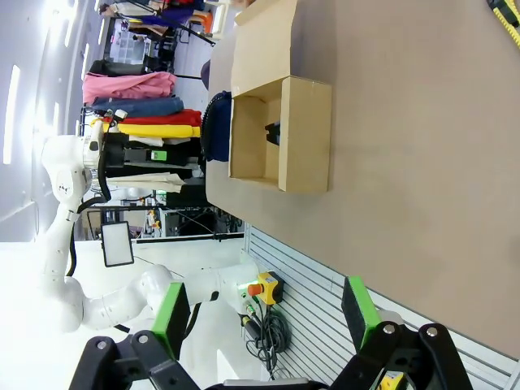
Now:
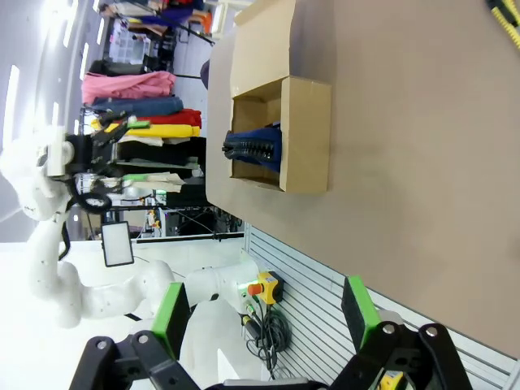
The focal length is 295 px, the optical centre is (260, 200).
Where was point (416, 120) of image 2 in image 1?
[416, 120]
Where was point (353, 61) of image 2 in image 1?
[353, 61]
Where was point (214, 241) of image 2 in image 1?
[214, 242]
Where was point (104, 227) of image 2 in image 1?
[104, 227]
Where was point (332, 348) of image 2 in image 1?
[332, 349]
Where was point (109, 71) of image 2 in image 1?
[109, 71]
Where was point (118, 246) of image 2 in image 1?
[118, 246]
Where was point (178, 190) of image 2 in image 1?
[178, 190]
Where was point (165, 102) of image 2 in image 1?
[165, 103]
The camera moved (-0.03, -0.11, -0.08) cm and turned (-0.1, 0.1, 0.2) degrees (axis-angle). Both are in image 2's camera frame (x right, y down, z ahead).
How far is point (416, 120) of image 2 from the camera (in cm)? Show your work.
Same point in image 1: (416, 120)
Lens distortion: too large to triangulate
Estimated depth ~ 32.0 cm
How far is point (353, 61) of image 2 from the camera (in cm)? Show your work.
Same point in image 1: (353, 61)
Lens distortion: too large to triangulate
Estimated depth ~ 40.7 cm
